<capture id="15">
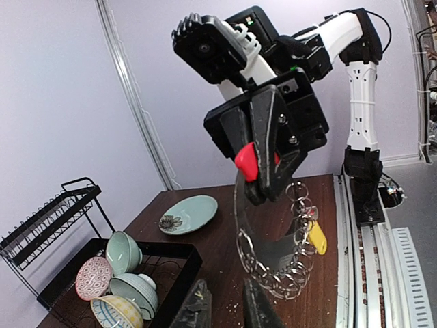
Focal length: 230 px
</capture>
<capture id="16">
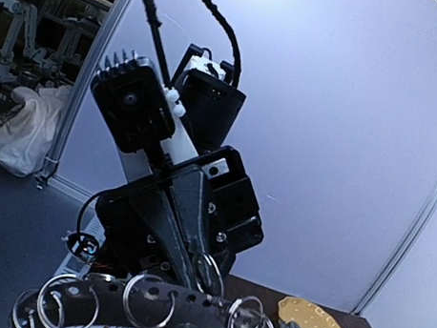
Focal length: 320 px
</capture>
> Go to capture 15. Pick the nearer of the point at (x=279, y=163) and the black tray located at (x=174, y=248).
That's the point at (x=279, y=163).
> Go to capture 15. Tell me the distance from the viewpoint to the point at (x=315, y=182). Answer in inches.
Estimated at 26.5 inches.
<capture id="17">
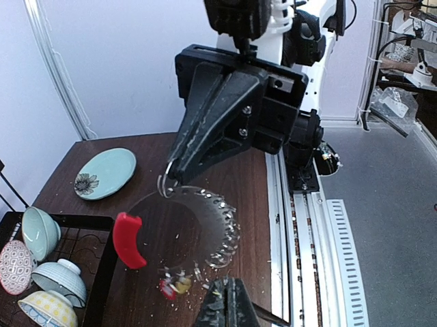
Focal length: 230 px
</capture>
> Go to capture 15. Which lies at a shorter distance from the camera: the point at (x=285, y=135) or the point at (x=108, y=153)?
the point at (x=285, y=135)
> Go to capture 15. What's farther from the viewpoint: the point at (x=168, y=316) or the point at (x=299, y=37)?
The point at (x=168, y=316) is the more distant one.
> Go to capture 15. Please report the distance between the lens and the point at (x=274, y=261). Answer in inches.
That's 5.0 inches.
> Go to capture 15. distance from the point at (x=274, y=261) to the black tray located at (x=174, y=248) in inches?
The distance is about 16.8 inches.
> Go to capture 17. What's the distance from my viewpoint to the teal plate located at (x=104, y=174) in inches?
The camera is 23.0 inches from the teal plate located at (x=104, y=174).
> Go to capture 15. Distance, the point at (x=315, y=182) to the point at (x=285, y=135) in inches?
Somewhere around 21.8 inches.
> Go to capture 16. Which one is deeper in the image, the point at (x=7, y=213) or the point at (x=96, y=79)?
The point at (x=7, y=213) is deeper.
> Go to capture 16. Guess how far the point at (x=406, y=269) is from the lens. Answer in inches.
Its depth is about 32.9 inches.
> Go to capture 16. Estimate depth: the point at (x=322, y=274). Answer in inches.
It's about 35.2 inches away.
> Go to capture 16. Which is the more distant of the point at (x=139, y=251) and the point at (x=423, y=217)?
Farther: the point at (x=423, y=217)
